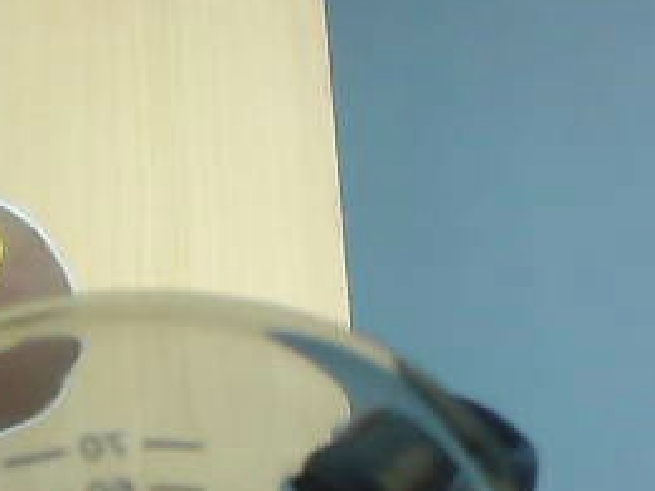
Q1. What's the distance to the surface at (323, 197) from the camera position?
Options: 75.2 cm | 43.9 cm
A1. 75.2 cm

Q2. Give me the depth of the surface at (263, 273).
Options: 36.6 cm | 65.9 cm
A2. 65.9 cm

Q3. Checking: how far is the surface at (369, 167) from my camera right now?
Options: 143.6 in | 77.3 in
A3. 77.3 in

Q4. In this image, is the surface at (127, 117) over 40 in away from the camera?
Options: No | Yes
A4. No

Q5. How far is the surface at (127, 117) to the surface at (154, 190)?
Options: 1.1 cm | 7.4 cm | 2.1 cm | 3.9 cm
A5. 3.9 cm

